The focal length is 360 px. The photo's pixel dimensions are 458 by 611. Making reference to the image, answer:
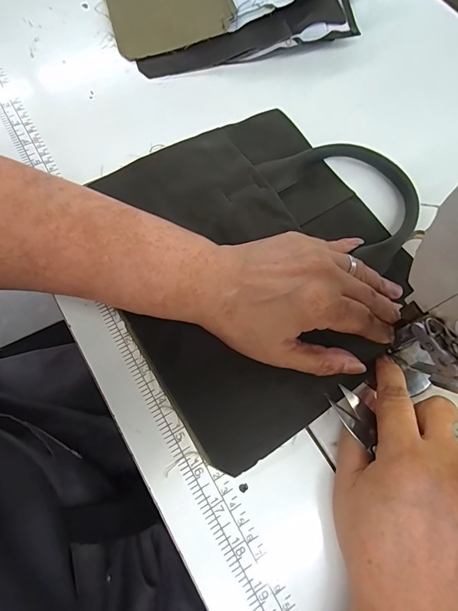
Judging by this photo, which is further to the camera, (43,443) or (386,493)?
(43,443)

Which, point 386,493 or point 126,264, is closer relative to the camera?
point 386,493

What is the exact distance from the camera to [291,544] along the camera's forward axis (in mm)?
217

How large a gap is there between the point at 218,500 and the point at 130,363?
4.19 inches

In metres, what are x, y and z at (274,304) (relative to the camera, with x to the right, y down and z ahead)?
(0.028, -0.001, 0.219)

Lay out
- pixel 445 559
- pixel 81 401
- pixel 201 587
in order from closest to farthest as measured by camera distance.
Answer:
pixel 445 559 < pixel 201 587 < pixel 81 401

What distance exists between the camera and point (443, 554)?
174 millimetres

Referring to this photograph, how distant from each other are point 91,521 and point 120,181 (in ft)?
0.978

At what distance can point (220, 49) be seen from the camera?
36.3 cm

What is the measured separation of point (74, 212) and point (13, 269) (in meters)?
0.049

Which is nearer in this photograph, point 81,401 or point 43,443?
point 43,443

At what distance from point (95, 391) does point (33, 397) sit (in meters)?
0.063

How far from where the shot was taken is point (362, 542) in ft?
0.614

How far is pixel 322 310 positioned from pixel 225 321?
6.1 centimetres

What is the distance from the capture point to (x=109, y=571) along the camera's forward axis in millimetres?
311

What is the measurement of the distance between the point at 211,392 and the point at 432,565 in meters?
0.148

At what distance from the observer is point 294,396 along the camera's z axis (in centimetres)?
24.4

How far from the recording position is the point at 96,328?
10.25 inches

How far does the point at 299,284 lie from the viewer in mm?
217

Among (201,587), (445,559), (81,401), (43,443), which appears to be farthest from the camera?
(81,401)

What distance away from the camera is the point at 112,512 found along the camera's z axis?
0.325 metres

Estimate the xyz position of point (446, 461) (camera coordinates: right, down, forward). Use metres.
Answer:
(0.112, 0.080, 0.184)

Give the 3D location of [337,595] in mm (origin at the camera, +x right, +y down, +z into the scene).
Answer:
(63, 168, 208)
